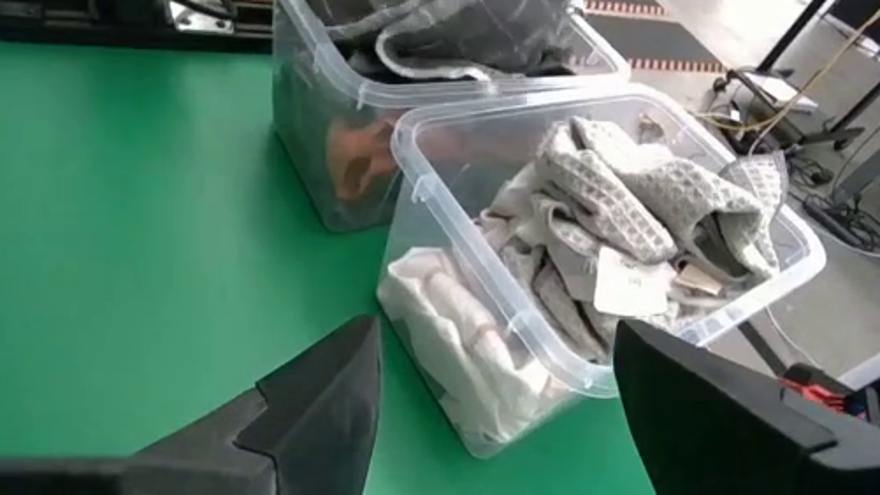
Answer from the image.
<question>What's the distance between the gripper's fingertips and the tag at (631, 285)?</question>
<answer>Approx. 149 millimeters</answer>
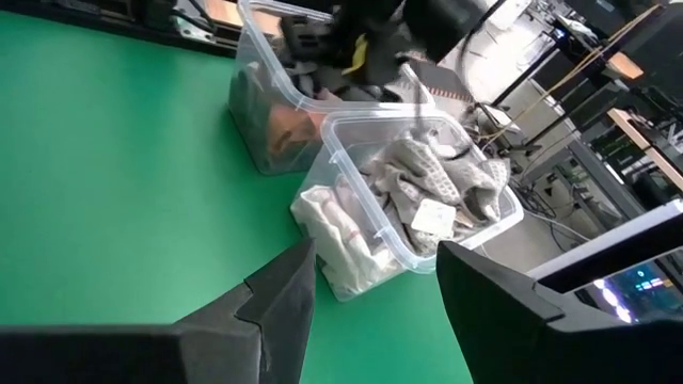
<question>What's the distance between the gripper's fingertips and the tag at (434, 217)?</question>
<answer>Approx. 188 millimeters</answer>
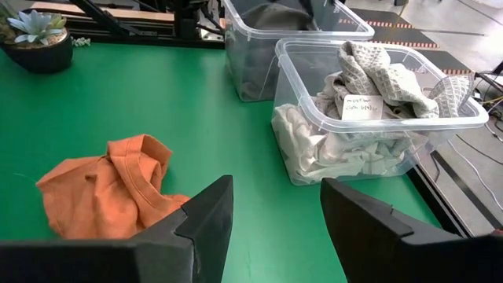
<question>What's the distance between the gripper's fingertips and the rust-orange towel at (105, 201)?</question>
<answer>Approx. 198 millimeters</answer>
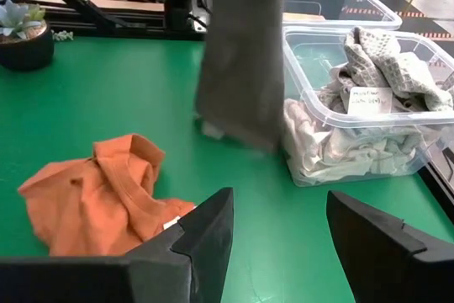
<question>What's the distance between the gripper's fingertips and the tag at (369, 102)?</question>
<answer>Approx. 196 millimeters</answer>
